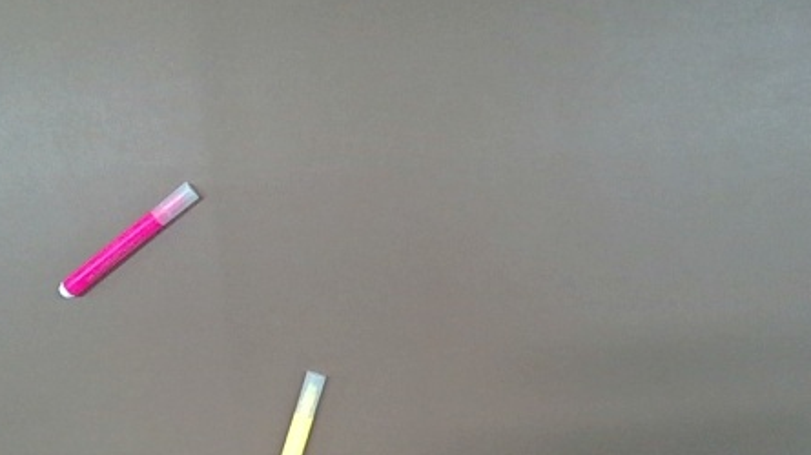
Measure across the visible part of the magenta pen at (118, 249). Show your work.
Real size ~ 13.3 cm
Edges: (62, 296), (191, 189)
Size in the image = sqrt((191 - 62)**2 + (296 - 189)**2) = 168 px
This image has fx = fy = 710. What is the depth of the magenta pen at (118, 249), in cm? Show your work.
Depth = focal length * real size / size in the image = 710 * 13.3 / 168 = 56.2 cm
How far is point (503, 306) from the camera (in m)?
0.55
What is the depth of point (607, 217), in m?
0.54
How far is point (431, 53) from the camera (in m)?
0.52
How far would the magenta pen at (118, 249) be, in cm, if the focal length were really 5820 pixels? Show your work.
Depth = focal length * real size / size in the image = 5820 * 13.3 / 168 = 460.8 cm
